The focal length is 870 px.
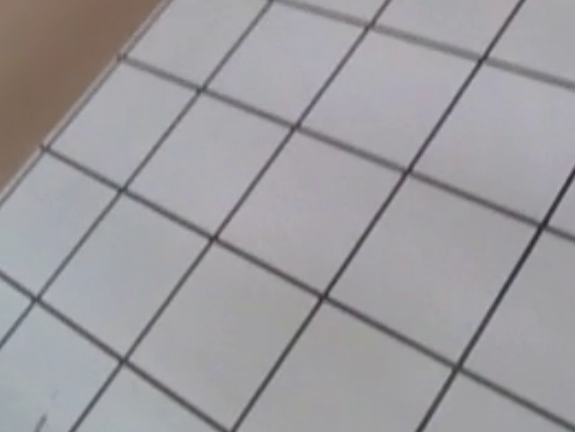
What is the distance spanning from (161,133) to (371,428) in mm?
299

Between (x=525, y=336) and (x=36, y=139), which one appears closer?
(x=525, y=336)

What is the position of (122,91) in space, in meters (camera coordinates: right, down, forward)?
(-0.135, -0.103, 0.722)

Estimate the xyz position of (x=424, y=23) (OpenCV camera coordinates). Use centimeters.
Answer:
(10.1, -14.2, 63.3)

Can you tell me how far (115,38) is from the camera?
76.6 cm

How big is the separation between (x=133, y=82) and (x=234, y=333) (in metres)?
0.264

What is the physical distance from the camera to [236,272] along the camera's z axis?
0.584 meters

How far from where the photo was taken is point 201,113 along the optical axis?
67.5 centimetres

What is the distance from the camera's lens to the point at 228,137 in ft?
2.130

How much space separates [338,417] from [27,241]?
0.301 meters

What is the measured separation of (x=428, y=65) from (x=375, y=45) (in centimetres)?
5.0

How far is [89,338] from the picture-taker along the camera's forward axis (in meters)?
0.603

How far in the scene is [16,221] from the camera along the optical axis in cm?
69.0

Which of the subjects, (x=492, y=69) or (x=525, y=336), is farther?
(x=492, y=69)

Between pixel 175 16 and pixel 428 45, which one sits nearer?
pixel 428 45

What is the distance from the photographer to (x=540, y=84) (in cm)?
56.5

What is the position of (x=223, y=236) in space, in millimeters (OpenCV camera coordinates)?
(-43, 14, 603)

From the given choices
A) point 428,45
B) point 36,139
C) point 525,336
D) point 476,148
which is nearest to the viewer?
point 525,336

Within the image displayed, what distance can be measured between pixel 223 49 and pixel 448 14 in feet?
0.607

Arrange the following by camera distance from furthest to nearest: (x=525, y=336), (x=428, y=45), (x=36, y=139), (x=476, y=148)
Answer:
(x=36, y=139)
(x=428, y=45)
(x=476, y=148)
(x=525, y=336)

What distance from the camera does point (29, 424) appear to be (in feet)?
1.920

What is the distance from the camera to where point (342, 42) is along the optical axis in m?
0.655

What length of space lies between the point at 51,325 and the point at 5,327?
0.133 ft
